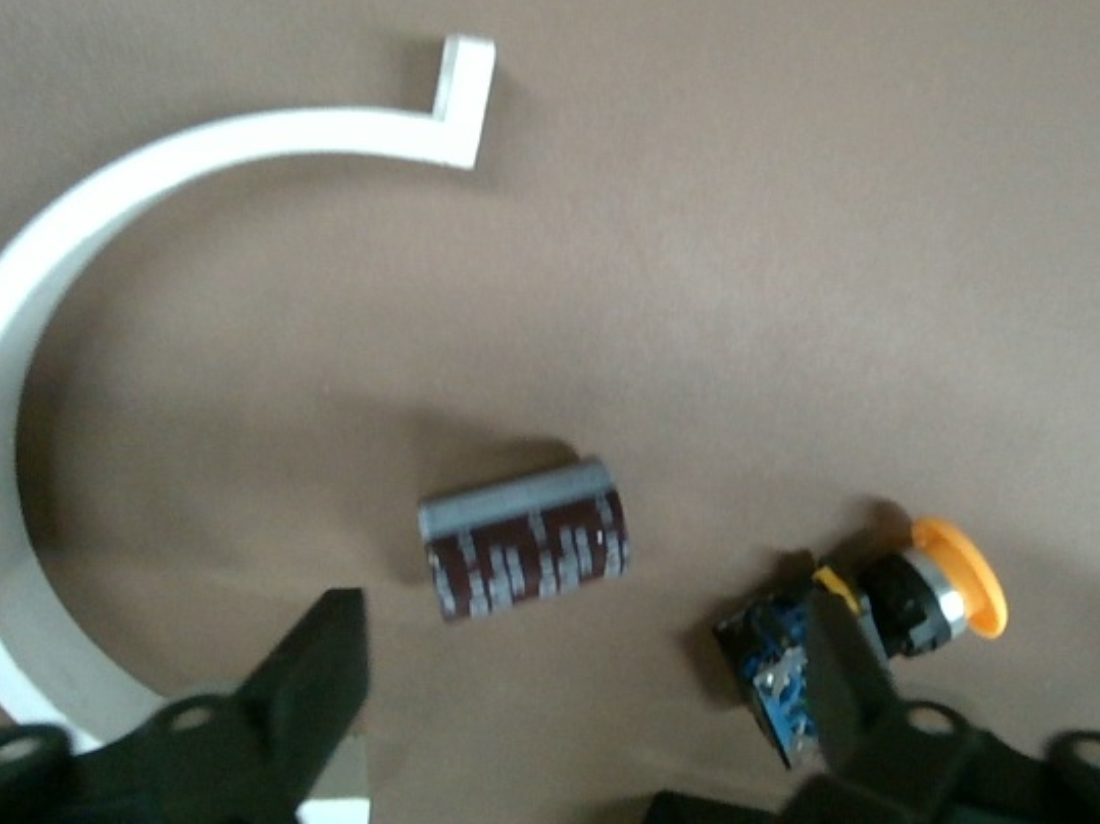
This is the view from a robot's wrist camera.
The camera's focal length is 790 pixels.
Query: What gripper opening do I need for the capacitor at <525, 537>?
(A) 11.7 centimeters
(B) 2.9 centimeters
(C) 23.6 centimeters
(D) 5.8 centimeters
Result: B
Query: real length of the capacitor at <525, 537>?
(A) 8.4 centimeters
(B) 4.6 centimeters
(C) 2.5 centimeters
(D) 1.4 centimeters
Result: B
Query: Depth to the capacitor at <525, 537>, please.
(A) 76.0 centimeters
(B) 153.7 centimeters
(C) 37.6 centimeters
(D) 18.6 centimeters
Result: D
